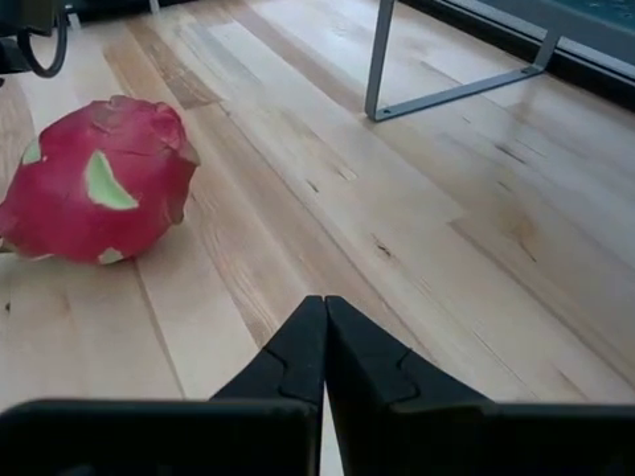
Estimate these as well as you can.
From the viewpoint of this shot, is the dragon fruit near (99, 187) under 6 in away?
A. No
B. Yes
A. No

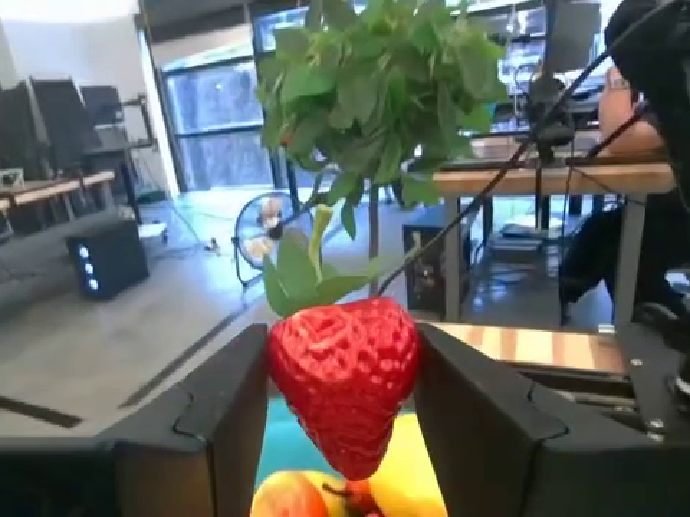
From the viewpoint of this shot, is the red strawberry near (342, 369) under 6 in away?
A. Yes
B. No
A. Yes

